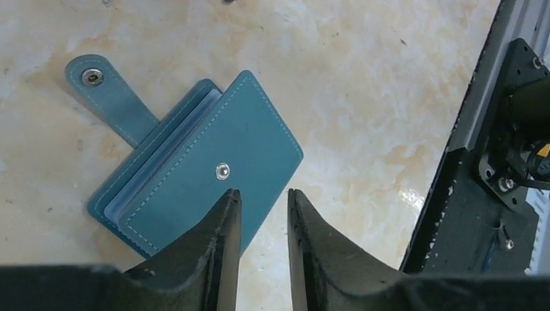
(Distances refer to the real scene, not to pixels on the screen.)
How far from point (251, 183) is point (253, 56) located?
3.68 inches

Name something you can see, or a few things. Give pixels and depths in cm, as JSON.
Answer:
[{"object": "card holder", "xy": [199, 158], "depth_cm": 18.8}]

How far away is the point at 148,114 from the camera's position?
0.711 ft

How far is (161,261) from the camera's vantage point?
0.080 meters

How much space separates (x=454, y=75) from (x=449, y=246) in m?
0.165

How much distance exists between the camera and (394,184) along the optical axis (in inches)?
12.13

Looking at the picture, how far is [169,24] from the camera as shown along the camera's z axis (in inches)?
9.28

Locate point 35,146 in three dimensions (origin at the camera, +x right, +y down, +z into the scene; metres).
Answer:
(-0.117, -0.004, 0.187)

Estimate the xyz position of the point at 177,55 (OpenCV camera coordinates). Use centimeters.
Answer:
(-5.9, -6.1, 23.5)

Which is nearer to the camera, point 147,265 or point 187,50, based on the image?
point 147,265

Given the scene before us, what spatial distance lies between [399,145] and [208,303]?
0.272m

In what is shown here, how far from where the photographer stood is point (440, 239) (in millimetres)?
319

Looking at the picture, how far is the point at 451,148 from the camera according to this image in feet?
1.176

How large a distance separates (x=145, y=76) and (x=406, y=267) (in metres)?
0.231

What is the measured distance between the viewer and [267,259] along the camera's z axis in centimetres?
23.9

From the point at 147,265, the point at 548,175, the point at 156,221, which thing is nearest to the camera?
the point at 147,265

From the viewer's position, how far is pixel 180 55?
0.773 ft

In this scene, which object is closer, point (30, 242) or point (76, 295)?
point (76, 295)
